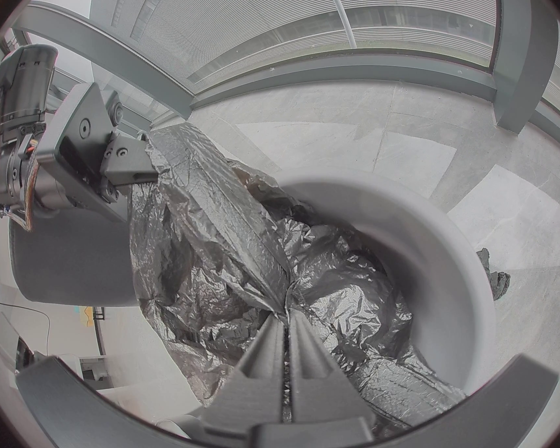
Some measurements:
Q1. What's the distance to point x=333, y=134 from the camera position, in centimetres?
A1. 37.5cm.

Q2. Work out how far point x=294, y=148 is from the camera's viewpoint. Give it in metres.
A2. 0.425m.

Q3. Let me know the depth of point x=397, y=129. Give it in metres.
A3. 0.296m.

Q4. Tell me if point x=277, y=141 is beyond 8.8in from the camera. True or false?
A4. True.

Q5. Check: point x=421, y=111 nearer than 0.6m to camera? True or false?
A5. True.

